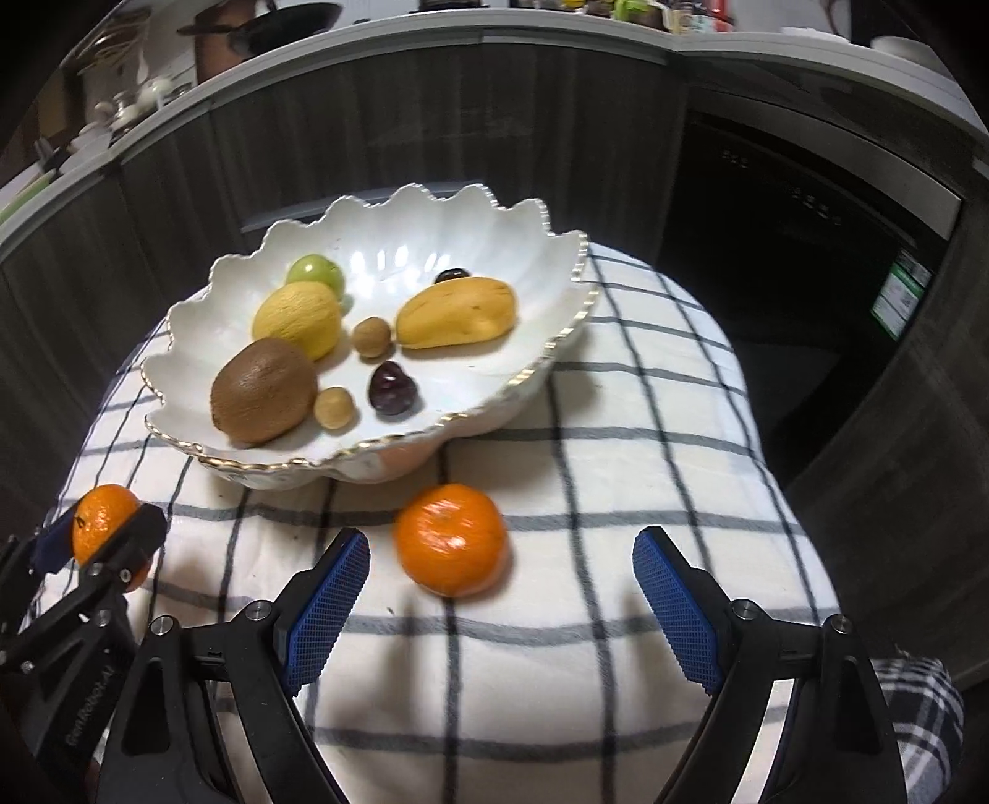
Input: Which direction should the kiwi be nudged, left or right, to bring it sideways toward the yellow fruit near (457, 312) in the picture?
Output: right
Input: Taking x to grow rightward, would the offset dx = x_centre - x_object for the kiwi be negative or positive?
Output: positive
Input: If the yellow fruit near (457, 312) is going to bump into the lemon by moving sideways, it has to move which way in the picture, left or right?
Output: left
